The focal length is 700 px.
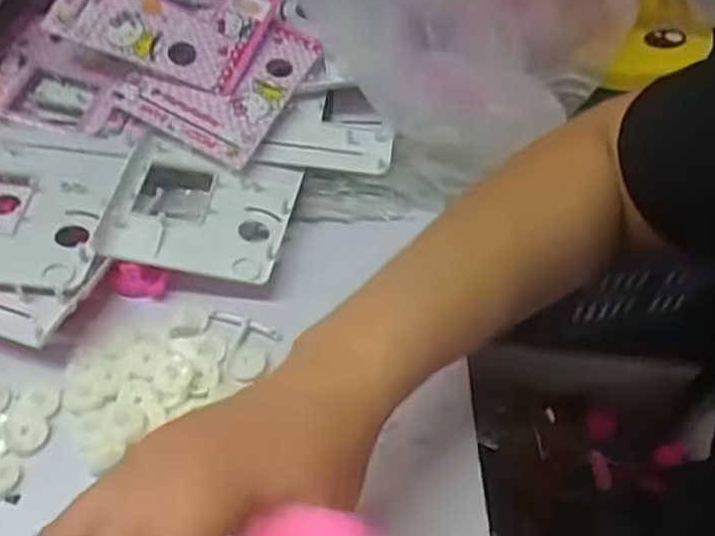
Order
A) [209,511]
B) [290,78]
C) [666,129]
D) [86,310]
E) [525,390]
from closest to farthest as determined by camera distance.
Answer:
1. [209,511]
2. [666,129]
3. [86,310]
4. [290,78]
5. [525,390]

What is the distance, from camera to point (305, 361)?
0.891 feet

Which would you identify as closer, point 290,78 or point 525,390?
point 290,78

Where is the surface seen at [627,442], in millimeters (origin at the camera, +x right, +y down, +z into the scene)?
(404, 262, 1067)

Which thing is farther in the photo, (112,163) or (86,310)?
(112,163)

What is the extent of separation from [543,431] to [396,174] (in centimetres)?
65.7

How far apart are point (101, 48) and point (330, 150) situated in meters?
0.181

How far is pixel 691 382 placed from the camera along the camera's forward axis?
1.036 metres

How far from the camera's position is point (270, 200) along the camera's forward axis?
1.638ft

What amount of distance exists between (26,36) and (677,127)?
0.475 metres

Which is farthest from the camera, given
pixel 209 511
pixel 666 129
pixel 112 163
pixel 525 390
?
pixel 525 390

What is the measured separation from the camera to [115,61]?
20.30 inches

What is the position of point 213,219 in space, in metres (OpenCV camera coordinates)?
(-0.096, -0.032, 0.471)

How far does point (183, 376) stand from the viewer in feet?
1.340

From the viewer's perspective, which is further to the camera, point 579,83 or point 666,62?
point 666,62

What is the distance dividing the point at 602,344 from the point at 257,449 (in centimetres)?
88.0

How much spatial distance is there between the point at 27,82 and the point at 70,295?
8.62 inches

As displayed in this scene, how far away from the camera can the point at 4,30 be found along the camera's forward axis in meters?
0.541

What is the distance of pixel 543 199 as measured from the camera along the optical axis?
13.60 inches

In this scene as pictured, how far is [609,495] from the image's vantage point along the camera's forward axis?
92.3 centimetres

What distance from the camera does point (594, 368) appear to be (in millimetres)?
1039

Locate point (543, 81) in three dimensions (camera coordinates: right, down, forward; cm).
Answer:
(13.8, -13.8, 52.2)

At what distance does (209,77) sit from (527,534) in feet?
2.209
